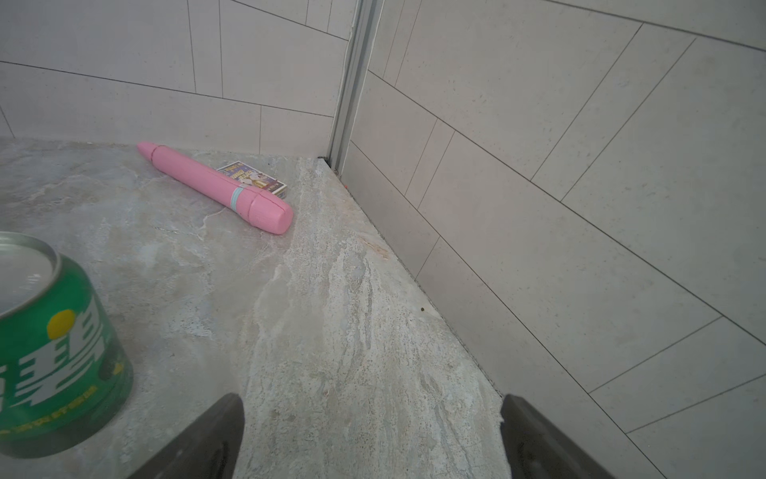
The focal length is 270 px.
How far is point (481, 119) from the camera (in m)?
0.309
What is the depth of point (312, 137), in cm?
56.2
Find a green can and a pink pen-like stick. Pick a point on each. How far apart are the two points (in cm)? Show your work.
Green can: pixel (65, 365), depth ≈ 13.0 cm
Pink pen-like stick: pixel (261, 208), depth ≈ 32.8 cm
Offset in the image plane ≈ 10.3 cm
Depth offset = 32.8 − 13.0 = 19.8 cm
Straight-line distance = √(offset in the image plane² + depth offset²) = √(10.3² + 19.8²) = 22.3 cm
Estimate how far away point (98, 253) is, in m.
0.265
